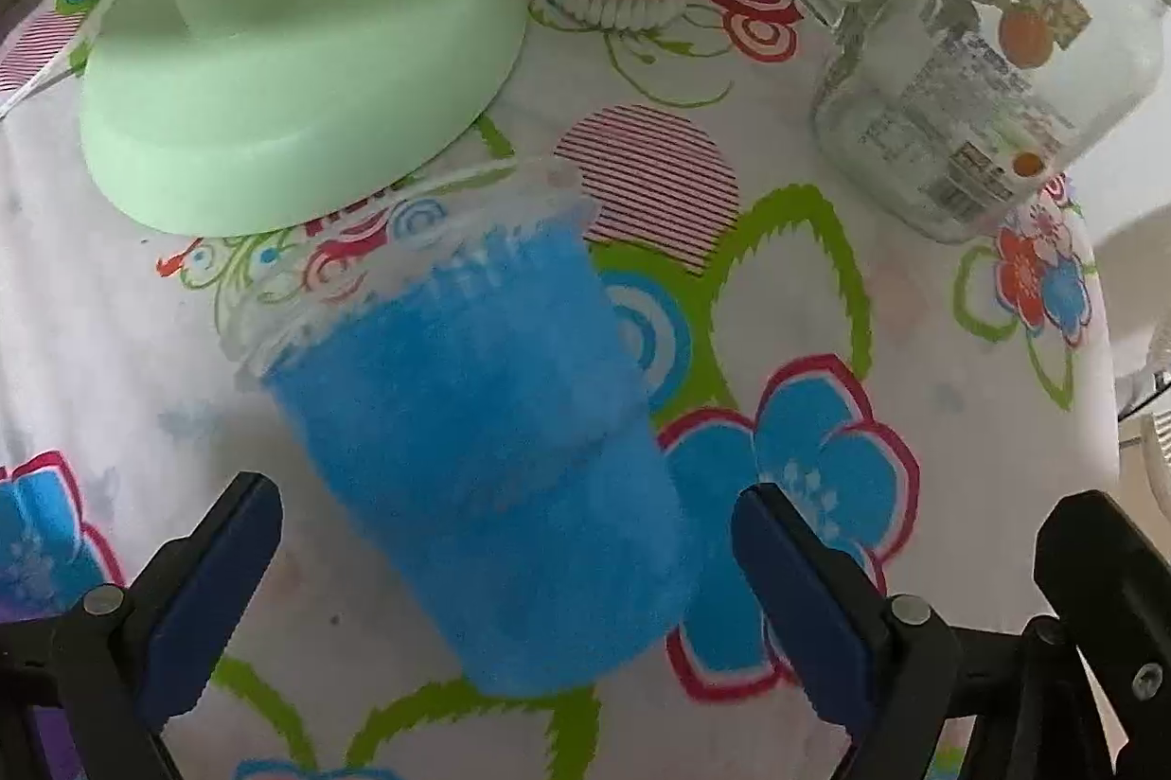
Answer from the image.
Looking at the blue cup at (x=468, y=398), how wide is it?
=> 5.2 cm.
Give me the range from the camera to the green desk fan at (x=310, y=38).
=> 15.5 cm.
